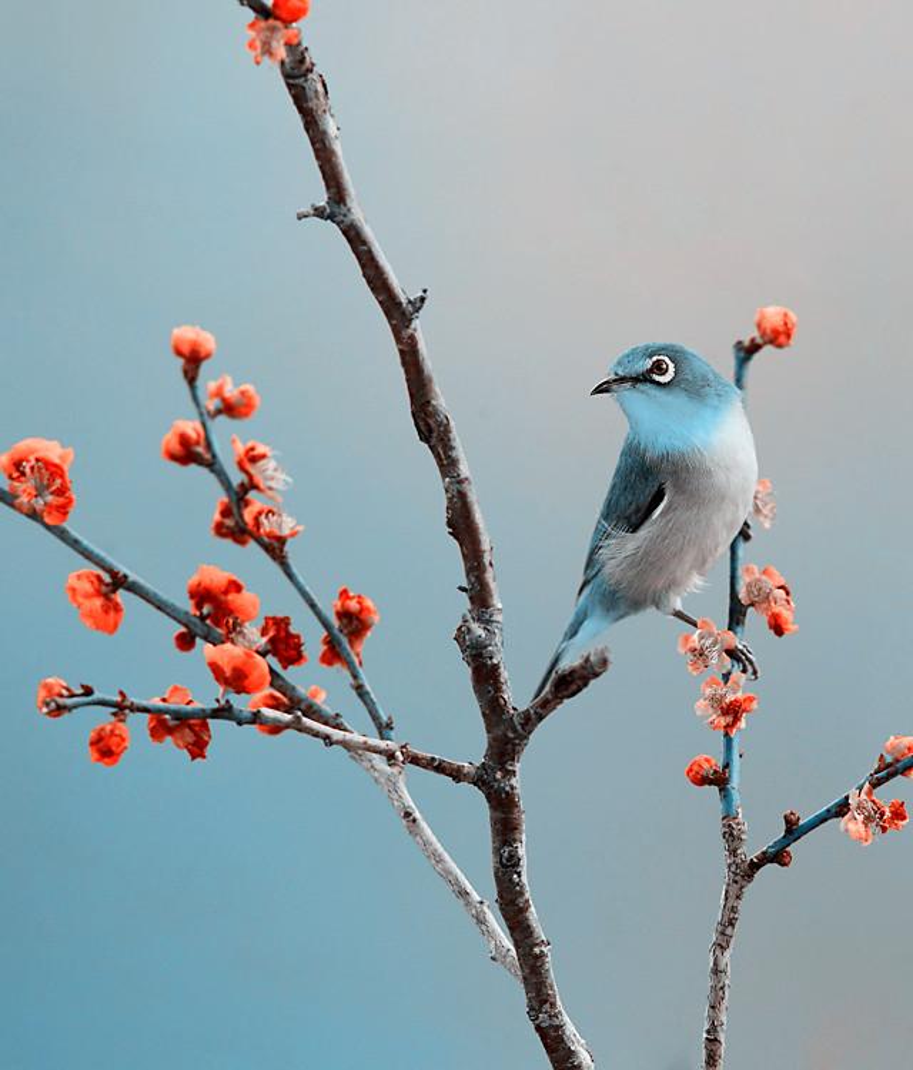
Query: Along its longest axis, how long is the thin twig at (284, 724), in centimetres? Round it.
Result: Approximately 10 centimetres
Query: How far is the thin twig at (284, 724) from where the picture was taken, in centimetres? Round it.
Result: Approximately 39 centimetres
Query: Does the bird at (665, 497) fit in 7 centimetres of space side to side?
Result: Yes
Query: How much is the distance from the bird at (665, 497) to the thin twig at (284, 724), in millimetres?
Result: Approximately 178 millimetres
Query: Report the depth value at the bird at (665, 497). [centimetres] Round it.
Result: Approximately 53 centimetres
